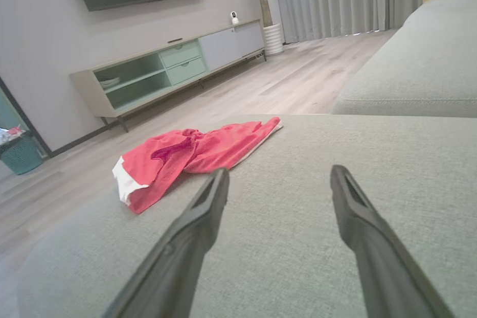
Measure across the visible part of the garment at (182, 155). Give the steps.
True size ≈ 24.7 cm
Edges: (118, 188), (253, 121)
Size in pixels = √((253 − 118)² + (188 − 121)²) = 151 px
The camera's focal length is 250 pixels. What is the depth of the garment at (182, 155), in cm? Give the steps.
Distance = focal length × true size ÷ size in pixels = 250 × 24.7 ÷ 151 = 40.9 cm
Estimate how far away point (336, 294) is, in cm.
17.8
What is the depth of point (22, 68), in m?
1.64
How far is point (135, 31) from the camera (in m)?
2.23
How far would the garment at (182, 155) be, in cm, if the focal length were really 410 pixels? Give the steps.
Distance = focal length × true size ÷ size in pixels = 410 × 24.7 ÷ 151 = 67.1 cm
